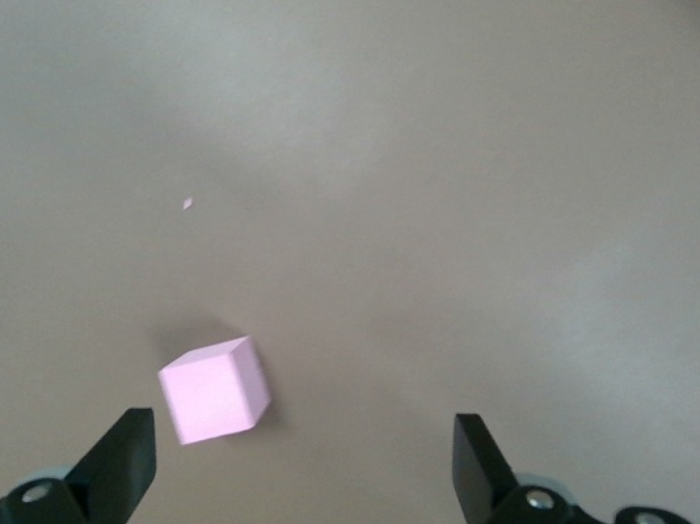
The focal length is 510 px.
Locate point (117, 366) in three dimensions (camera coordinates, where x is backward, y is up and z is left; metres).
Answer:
(-0.463, -0.096, 0.215)

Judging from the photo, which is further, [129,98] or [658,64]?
[129,98]

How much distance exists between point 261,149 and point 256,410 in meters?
0.22

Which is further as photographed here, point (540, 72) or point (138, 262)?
point (138, 262)

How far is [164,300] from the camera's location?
454 millimetres

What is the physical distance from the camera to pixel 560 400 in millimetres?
436

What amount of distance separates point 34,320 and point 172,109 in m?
0.24

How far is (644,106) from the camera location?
0.41 meters

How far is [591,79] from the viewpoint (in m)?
0.41

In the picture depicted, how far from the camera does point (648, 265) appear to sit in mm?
420

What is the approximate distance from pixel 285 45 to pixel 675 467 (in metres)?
0.48

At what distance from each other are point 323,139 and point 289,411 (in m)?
0.24

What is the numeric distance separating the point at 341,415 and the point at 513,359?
156mm

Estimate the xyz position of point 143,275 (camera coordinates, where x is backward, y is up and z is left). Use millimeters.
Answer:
(-453, -12, 186)

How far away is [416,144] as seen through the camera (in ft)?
1.39

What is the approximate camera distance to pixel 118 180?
446 millimetres

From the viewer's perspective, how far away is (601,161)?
1.358ft

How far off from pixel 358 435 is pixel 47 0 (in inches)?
18.67

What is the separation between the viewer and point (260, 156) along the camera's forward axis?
0.43 m

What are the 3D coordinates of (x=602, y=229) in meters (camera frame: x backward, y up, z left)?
(-0.419, 0.026, -0.207)
